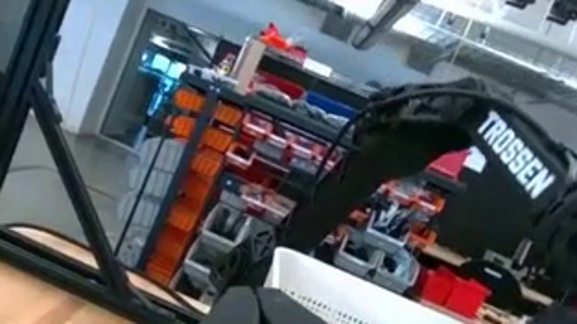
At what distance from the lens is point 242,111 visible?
8.390 ft

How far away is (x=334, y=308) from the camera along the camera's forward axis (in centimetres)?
42.1

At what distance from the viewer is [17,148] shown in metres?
0.760

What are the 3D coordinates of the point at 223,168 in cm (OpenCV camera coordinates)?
(-28.4, 3.0, 254.5)

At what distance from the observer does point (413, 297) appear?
7.871ft

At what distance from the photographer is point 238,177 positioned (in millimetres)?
2498

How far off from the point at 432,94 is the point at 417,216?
1875 millimetres

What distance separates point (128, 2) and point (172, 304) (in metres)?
4.384

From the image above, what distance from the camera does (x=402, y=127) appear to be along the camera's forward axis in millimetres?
549

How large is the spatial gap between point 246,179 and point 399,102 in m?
1.946

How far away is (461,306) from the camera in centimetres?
242.5

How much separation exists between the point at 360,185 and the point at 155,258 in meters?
2.132

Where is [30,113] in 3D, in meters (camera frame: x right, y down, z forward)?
(-0.349, -0.067, 0.770)

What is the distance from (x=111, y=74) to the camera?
15.576ft

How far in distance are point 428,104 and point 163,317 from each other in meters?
0.414

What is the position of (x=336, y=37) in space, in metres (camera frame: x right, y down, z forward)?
(0.346, -0.967, 4.895)

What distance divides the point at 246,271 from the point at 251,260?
0.015m

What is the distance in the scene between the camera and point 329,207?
2.114ft
